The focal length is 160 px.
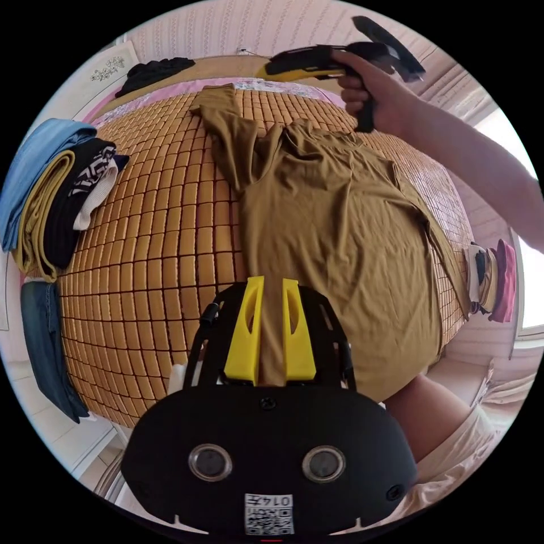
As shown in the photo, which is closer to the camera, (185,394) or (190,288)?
(185,394)

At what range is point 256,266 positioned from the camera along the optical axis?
239 mm

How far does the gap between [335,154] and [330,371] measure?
0.449m

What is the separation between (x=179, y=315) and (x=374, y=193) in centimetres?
49.1

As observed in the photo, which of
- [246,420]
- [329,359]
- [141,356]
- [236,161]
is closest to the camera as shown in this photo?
[246,420]

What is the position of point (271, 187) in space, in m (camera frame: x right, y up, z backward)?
(-0.006, 0.166, -0.267)

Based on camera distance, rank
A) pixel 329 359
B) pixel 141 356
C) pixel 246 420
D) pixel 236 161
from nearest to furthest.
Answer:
pixel 246 420 → pixel 329 359 → pixel 141 356 → pixel 236 161

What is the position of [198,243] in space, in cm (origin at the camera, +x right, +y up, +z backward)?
(-11.8, 5.3, -22.9)

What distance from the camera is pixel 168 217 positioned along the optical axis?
8.92 inches

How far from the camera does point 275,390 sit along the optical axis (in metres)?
0.050

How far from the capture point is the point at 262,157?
10.70 inches

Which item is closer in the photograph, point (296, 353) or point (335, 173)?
point (296, 353)

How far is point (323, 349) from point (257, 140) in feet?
1.316

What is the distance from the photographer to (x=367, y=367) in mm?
253

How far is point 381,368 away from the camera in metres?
0.259

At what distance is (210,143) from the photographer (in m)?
0.260

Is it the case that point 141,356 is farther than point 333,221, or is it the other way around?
point 333,221

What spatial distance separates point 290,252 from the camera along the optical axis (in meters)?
0.253

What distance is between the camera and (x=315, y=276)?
0.837 feet

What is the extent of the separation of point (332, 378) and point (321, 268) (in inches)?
8.52

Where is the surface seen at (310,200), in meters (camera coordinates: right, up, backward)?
(0.068, 0.145, -0.278)

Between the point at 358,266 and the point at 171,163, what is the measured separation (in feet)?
1.409

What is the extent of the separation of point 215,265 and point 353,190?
0.335 m
